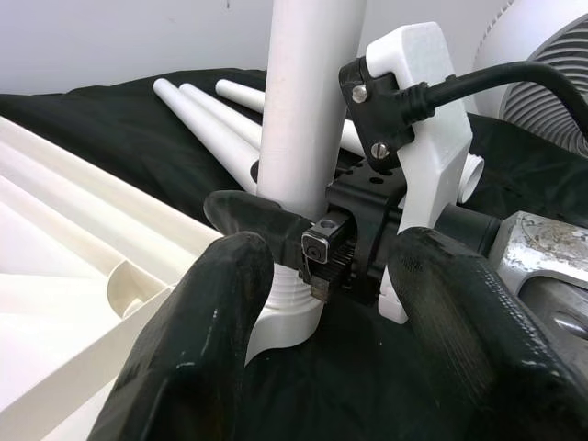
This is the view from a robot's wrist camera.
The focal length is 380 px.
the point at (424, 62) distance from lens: 0.124 m
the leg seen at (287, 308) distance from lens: 0.193 m
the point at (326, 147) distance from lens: 0.166 m
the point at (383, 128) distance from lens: 0.127 m
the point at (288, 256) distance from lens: 0.158 m
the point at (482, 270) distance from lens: 0.068 m
